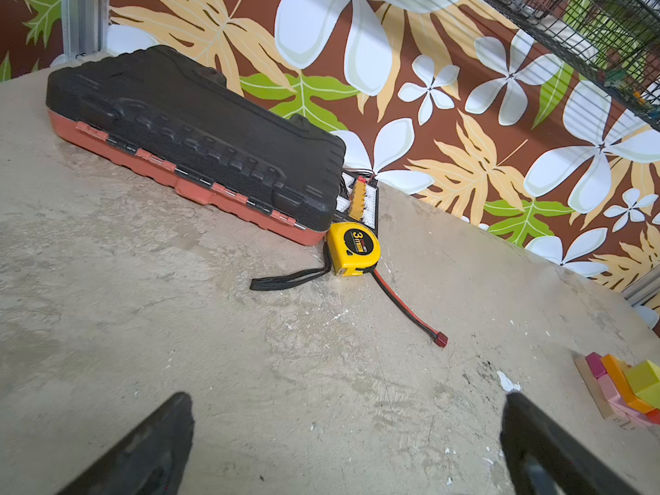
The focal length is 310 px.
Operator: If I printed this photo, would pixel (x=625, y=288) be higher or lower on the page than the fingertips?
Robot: Higher.
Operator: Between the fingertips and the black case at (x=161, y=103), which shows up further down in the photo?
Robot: The fingertips.
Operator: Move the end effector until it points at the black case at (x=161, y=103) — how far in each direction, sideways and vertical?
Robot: Left 6.8 inches and up 2.3 inches.
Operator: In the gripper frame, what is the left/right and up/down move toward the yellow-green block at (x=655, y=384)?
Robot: Right 13.1 inches and down 7.8 inches.
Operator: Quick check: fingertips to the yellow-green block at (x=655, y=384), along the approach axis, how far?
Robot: 6.6 inches.
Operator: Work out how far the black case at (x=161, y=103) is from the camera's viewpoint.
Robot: 11.7 inches.
